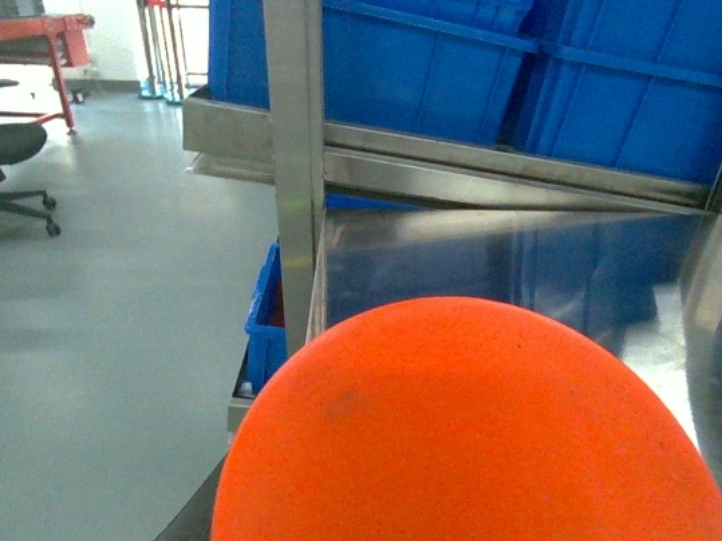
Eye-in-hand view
Need depth of the steel post at (295,147) from the camera. (Unit: cm) Answer in JSON.
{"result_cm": 69.8}
How far back from the lens is the spot at pixel (299,498)? (Unit: cm) Answer in JSON.
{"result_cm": 6.2}
For the spot at pixel (257,24) and the spot at pixel (287,427), how much farther from the camera is the first? (Unit: cm) Answer in JSON.
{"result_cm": 65.9}
How far is the spot at pixel (291,297) from where the picture was taken? (Unit: cm) Answer in JSON.
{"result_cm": 80.8}
Give an estimate of the distance between the spot at pixel (351,356) and the steel post at (295,147). (Unit: cm) Answer in JSON.
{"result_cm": 65.3}
How far into the scene is the spot at pixel (422,158), counting from the camera? (Unit: cm) Answer in JSON.
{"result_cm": 76.9}
